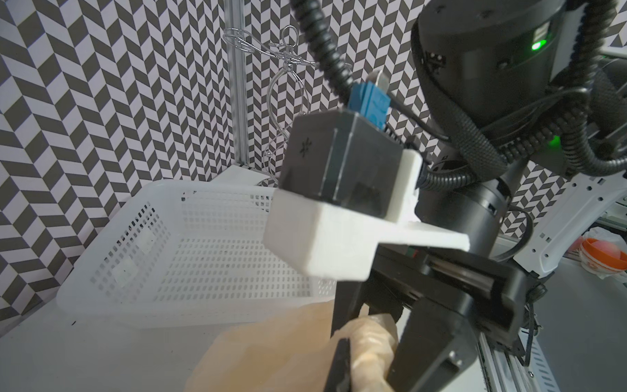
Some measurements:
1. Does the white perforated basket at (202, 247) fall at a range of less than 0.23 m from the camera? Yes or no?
No.
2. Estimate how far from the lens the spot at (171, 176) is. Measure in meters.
0.569
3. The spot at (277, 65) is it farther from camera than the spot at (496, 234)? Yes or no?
Yes.
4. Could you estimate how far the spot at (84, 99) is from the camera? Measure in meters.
0.381
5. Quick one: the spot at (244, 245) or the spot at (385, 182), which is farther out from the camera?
spot at (244, 245)
